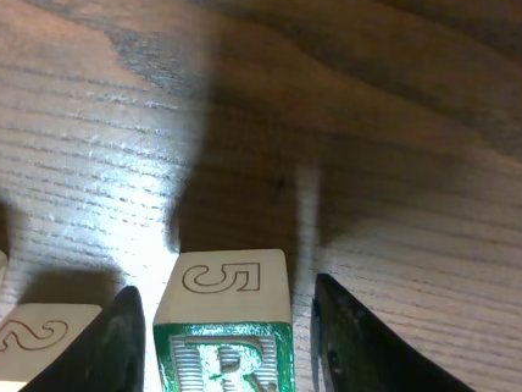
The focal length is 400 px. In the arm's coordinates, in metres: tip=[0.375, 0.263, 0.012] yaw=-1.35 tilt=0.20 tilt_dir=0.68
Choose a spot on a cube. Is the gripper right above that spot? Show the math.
Cube: pixel (40, 329)
Going straight down, the gripper lands at: (216, 315)
Error right in the image: about -0.050 m
Error up in the image: about -0.013 m
Image right, in the arm's axes = (cos(yaw), sin(yaw)) = (cos(-1.35), sin(-1.35)) = (0.219, -0.976)
Image up, in the arm's axes = (-sin(yaw), cos(yaw)) = (0.976, 0.219)
Move = error right * image right + error up * image up = -0.050 * (0.219, -0.976) + (-0.013) * (0.976, 0.219) = (-0.024, 0.046) m
New position = tip + move = (0.375, 0.263) + (-0.024, 0.046) = (0.351, 0.309) m
Length of the move = sqrt((-0.024)^2 + 0.046^2) = 0.052 m
Lined up (within 0.02 m)? 0.052 >= 0.02, so no
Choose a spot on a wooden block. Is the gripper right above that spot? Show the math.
Wooden block: pixel (222, 324)
Going straight down, the gripper lands at: (216, 315)
Error right in the image: about 0.003 m
Error up in the image: about 0.004 m
Image right, in the arm's axes = (cos(yaw), sin(yaw)) = (cos(-1.35), sin(-1.35)) = (0.219, -0.976)
Image up, in the arm's axes = (-sin(yaw), cos(yaw)) = (0.976, 0.219)
Move = error right * image right + error up * image up = 0.003 * (0.219, -0.976) + 0.004 * (0.976, 0.219) = (0.005, -0.002) m
New position = tip + move = (0.375, 0.263) + (0.005, -0.002) = (0.380, 0.261) m
Length of the move = sqrt(0.005^2 + (-0.002)^2) = 0.005 m
Lined up (within 0.02 m)? 0.005 < 0.02, so yes
